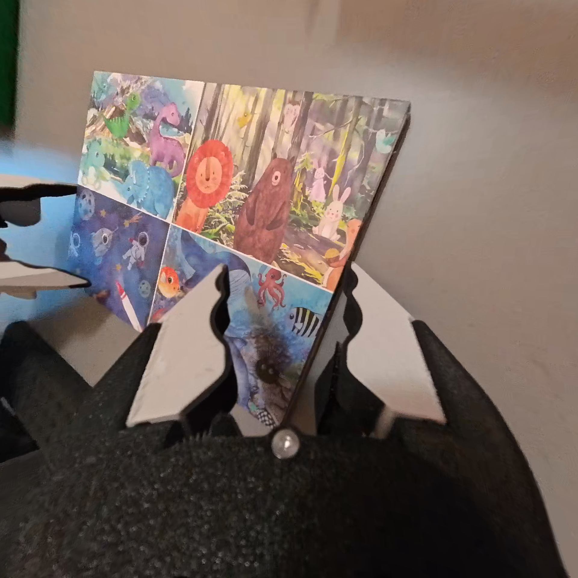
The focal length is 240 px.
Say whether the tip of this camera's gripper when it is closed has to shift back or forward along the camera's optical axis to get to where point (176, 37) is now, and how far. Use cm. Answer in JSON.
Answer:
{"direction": "forward", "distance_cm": 5.2}

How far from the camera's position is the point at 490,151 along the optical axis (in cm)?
12.2

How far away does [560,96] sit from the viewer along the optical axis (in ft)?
0.362

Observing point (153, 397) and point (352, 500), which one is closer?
point (352, 500)

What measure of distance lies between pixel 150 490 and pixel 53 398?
36.7 cm

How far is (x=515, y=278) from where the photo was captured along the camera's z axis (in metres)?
0.120

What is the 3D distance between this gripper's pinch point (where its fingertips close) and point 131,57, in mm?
264

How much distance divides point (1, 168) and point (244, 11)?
17.24 inches

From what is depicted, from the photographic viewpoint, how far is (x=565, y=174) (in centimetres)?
11.1

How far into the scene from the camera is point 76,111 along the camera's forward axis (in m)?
0.272

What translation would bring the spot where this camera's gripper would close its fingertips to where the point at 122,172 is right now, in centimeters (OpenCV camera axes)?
(-15.5, -9.4, 7.6)

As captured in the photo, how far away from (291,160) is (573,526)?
24.1 centimetres

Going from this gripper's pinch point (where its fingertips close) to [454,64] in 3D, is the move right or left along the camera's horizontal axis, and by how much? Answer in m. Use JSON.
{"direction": "right", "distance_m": 0.087}

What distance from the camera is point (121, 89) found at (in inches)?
8.93

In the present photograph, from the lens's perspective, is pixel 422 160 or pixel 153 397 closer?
pixel 153 397

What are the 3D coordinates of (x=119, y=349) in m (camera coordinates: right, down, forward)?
(-0.184, 0.066, 0.264)

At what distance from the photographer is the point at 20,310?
363 mm

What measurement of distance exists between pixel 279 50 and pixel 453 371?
21.9 cm

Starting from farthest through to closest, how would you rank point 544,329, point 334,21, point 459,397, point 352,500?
1. point 334,21
2. point 544,329
3. point 459,397
4. point 352,500

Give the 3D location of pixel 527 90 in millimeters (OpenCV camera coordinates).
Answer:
(113, -94, 115)

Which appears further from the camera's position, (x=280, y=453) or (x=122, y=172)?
(x=122, y=172)

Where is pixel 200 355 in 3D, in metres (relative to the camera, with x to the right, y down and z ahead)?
(-0.028, 0.021, 0.077)

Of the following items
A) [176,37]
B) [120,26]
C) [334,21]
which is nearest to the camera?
[334,21]

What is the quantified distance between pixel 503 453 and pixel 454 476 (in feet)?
0.045

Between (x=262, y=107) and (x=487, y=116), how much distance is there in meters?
0.131

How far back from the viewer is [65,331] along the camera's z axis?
310 millimetres

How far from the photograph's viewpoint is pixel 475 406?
0.062m
